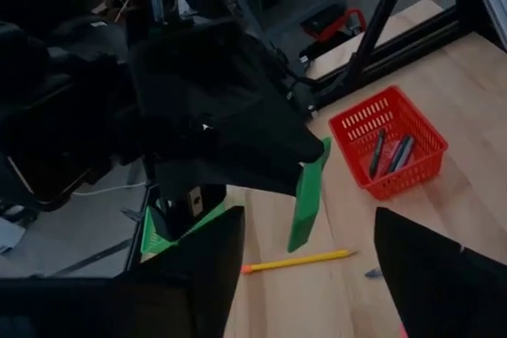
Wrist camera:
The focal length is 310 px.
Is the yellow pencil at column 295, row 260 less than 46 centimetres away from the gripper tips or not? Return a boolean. True
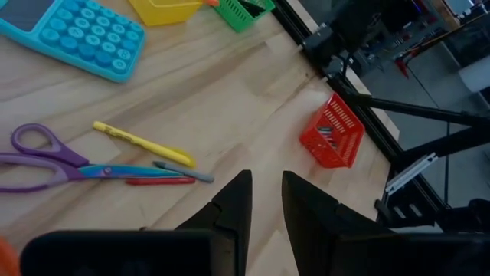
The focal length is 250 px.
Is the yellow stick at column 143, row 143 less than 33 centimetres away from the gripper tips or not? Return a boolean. True
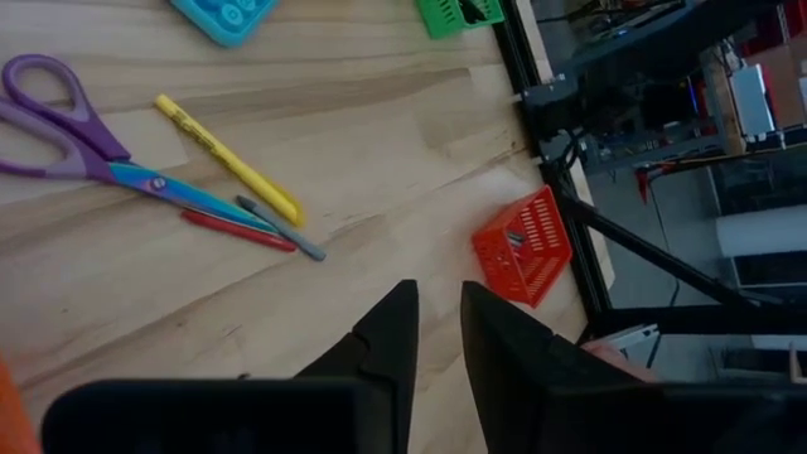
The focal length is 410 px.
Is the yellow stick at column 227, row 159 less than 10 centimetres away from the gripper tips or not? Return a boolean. False
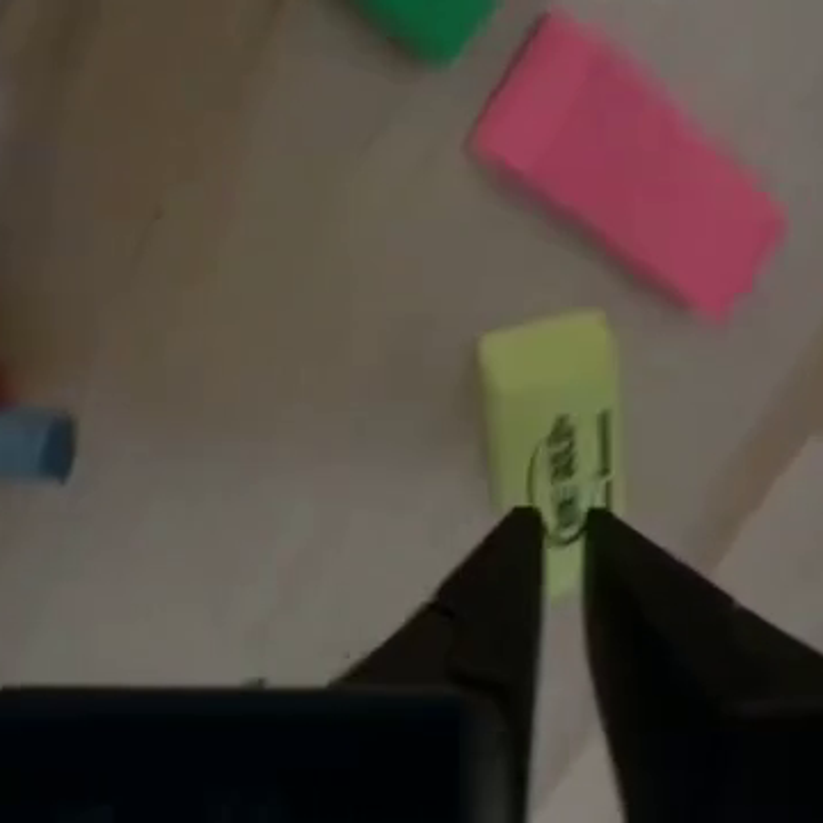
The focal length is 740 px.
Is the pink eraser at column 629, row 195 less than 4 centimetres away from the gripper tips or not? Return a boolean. False
